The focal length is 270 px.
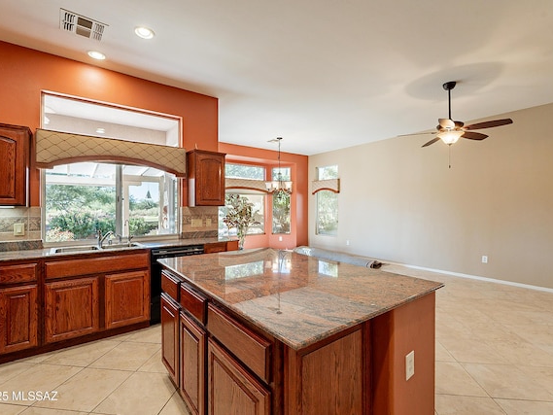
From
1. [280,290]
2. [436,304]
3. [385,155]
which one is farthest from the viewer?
[385,155]

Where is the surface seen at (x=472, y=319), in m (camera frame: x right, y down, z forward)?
(2.34, 1.33, 3.21)

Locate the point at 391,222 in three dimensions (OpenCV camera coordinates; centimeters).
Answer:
(270, 34, 638)

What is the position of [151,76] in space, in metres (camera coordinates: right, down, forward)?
(-1.53, -1.60, 3.40)

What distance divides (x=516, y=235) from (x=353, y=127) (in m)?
3.41

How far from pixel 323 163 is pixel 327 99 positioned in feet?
13.1

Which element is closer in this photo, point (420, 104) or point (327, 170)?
point (420, 104)

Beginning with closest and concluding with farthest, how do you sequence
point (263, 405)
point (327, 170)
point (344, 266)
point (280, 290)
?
point (263, 405) < point (280, 290) < point (344, 266) < point (327, 170)

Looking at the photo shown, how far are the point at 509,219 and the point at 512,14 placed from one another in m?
3.56

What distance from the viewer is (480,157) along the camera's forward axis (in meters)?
4.88

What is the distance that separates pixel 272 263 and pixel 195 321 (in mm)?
672

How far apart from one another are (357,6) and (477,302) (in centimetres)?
397

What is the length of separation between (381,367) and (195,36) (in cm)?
300

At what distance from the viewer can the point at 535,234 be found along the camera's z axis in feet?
14.1

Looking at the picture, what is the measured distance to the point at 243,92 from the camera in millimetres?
3903

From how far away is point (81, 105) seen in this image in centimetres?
327

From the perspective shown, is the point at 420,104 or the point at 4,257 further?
the point at 420,104

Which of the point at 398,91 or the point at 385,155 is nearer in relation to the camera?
the point at 398,91

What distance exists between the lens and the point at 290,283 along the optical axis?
5.06 ft

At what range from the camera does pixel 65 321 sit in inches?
103

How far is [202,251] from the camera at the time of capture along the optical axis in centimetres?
340

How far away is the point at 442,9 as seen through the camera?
2.22 meters

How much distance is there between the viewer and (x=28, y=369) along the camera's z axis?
234 centimetres
